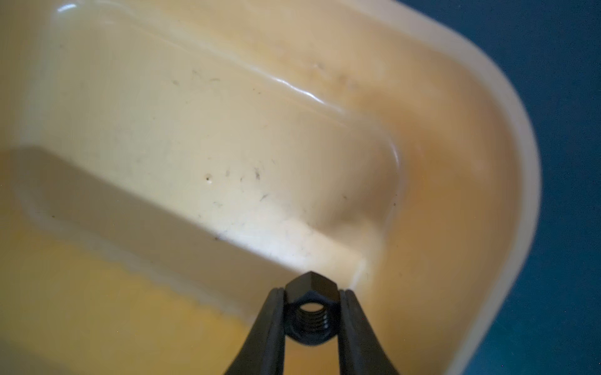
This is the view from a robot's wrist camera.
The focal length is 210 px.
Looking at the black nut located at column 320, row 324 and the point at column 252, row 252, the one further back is the point at column 252, row 252.
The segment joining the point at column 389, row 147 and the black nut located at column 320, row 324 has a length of 0.09m.
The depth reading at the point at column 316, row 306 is 0.09m.
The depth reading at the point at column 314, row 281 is 0.09m.
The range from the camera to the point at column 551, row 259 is 0.13m.
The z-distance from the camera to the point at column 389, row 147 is 0.12m.
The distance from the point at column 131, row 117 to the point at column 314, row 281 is 0.14m.
